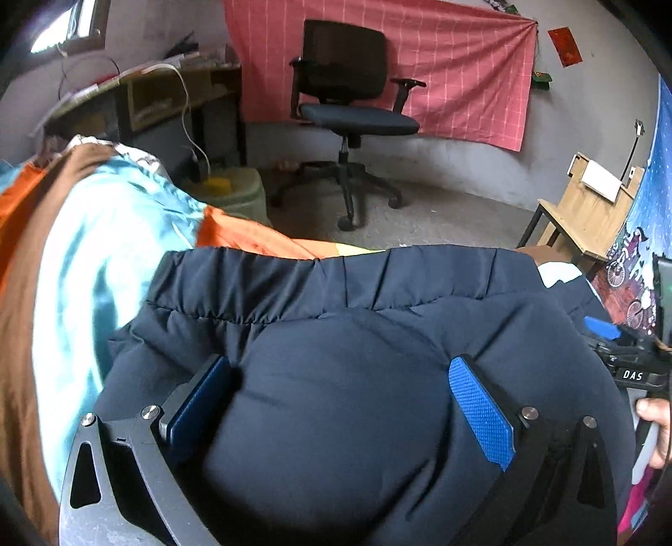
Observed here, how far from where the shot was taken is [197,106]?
657 mm

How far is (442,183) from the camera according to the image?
1.590 metres

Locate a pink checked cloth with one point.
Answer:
(462, 63)

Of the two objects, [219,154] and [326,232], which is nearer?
[326,232]

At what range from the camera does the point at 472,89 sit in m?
1.074

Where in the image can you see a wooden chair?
(588,209)

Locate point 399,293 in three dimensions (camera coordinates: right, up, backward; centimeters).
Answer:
(3.8, -0.7, -15.8)

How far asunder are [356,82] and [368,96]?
11.4 cm

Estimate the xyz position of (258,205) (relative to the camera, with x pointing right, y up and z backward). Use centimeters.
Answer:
(-22.8, 22.4, -70.2)

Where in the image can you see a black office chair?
(345, 103)

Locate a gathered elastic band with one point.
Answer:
[293, 273]

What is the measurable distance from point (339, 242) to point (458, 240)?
0.628 meters

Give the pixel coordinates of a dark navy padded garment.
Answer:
(336, 398)

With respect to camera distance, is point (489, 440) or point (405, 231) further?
point (405, 231)

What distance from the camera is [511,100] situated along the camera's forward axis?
3.525 feet

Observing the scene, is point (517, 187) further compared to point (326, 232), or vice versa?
point (517, 187)

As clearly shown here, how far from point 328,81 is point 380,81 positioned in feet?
0.898

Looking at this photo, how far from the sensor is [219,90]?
0.795 m

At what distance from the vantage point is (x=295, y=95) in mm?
879

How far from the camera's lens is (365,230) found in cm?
116.7

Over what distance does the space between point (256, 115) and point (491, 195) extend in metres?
1.688

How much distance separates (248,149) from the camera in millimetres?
1379
